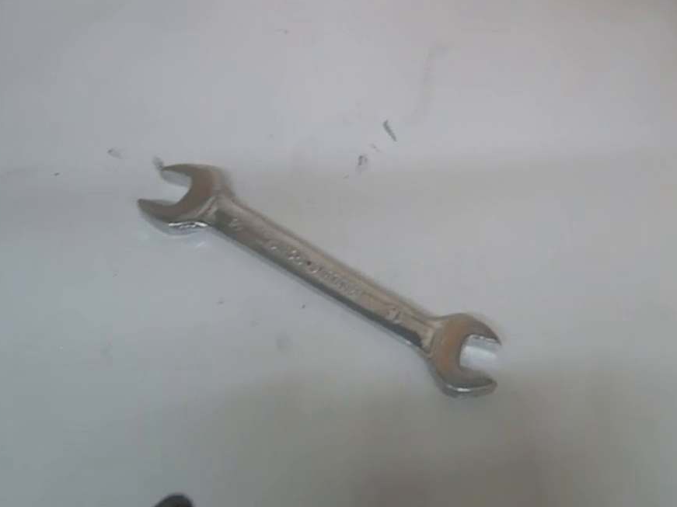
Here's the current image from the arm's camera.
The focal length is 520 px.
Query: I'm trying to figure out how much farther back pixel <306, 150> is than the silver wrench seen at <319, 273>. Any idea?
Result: 4 centimeters.
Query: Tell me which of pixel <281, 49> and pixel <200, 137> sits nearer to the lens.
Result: Pixel <200, 137>.
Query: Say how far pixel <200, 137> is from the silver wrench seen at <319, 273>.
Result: 9 centimeters.
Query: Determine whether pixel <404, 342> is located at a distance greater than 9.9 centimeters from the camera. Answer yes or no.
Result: Yes.
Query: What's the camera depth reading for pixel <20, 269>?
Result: 20 centimeters.
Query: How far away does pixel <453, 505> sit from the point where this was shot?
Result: 15 centimeters.
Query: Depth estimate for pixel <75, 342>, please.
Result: 19 centimeters.
